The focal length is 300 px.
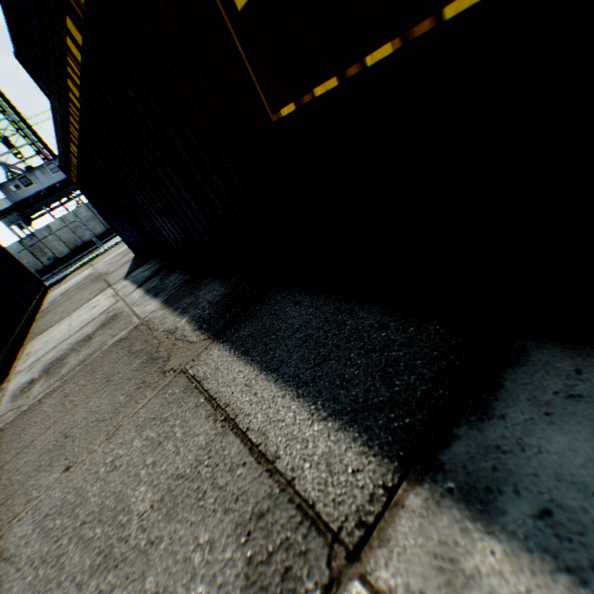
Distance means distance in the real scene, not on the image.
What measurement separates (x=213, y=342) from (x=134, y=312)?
103 inches

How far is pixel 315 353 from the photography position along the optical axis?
6.31 feet

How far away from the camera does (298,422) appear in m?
1.56

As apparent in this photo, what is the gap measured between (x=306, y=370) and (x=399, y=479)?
2.65ft

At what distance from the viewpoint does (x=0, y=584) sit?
5.40ft

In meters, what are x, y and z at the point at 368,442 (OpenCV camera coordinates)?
(0.32, 0.64, 1.30)

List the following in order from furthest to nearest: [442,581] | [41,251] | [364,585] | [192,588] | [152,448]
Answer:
1. [41,251]
2. [152,448]
3. [192,588]
4. [364,585]
5. [442,581]

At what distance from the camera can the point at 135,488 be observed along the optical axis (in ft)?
5.69

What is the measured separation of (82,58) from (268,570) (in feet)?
13.5

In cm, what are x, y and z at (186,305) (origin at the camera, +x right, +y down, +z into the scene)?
(-140, 11, 374)

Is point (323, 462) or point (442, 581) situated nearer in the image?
point (442, 581)

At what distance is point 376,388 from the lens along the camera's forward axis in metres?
1.50

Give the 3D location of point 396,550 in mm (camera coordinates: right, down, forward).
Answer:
(329, 838, 980)

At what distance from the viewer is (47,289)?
46.8 ft

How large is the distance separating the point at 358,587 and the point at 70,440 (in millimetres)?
2629

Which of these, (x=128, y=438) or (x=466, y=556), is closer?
(x=466, y=556)

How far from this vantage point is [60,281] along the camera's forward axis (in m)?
15.1

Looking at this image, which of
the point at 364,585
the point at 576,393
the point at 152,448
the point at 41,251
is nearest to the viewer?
the point at 364,585

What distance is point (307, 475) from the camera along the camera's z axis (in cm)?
132

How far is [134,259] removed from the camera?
9094mm

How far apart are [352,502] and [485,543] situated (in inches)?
17.4

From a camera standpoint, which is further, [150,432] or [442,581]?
[150,432]

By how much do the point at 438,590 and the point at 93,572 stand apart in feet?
5.19
